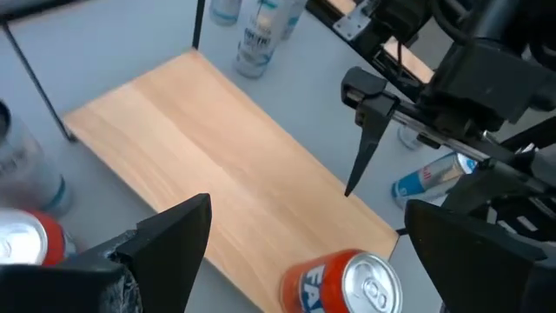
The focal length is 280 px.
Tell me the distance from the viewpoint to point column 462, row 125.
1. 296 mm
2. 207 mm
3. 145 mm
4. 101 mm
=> 2
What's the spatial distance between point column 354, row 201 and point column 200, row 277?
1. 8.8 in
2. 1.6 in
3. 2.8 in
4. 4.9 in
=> 1
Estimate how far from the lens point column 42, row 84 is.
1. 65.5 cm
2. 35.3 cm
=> 2
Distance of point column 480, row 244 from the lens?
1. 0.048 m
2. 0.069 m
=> 2
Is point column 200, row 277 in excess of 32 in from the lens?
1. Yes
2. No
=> 2
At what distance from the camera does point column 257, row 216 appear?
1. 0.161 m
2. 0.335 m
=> 2
